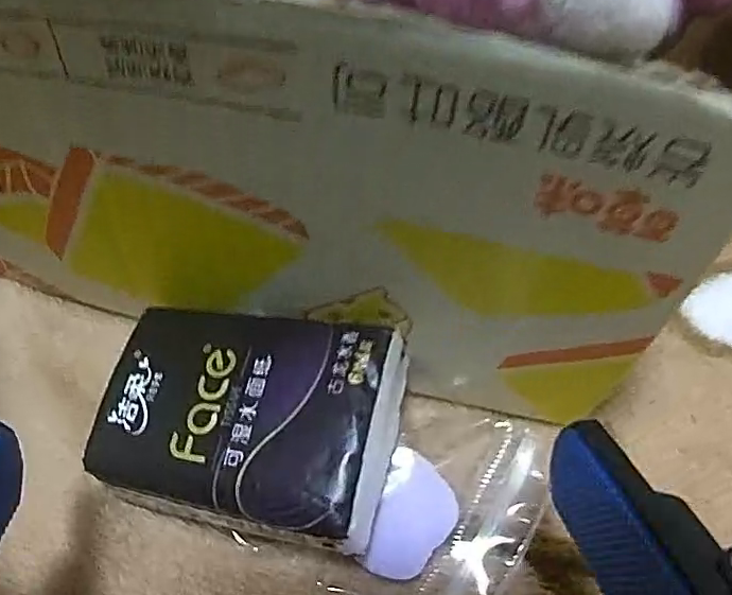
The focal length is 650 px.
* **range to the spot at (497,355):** 6 in
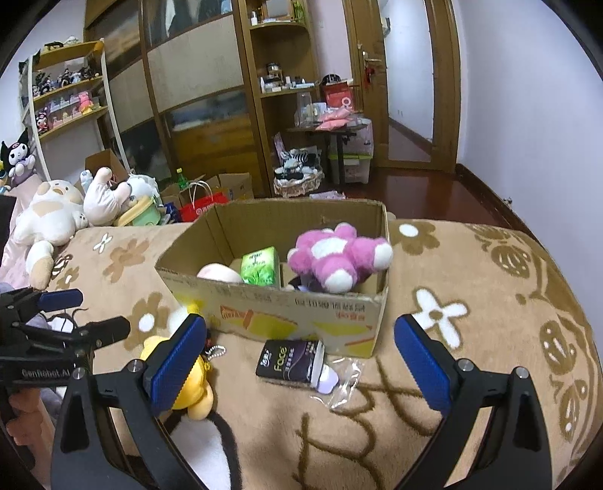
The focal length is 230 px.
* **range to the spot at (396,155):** 69 in
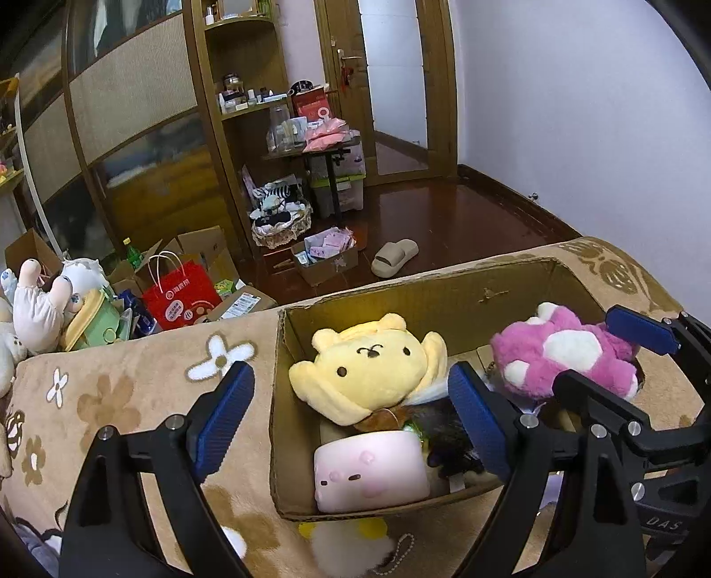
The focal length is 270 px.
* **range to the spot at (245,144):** 44 in
